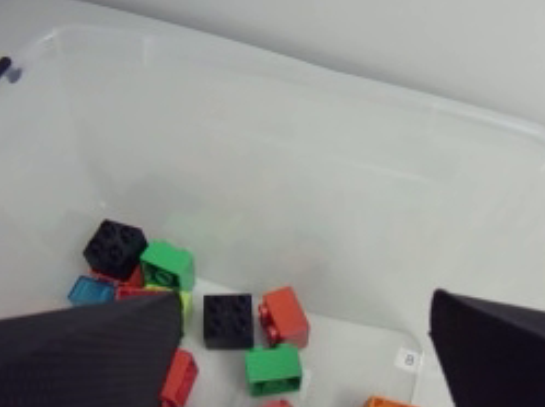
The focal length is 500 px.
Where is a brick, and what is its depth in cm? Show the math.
Pixel: (285, 316)
Opposite edges: (274, 289), (292, 343)
Apparent span = sqrt((292 - 274)**2 + (343 - 289)**2) = 57 px
Physical span ~ 3.5 cm
Depth = focal length * physical span / apparent span = 500 * 3.5 / 57 = 30.7 cm
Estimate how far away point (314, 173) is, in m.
0.250
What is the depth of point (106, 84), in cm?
25.1
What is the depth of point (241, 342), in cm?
29.9
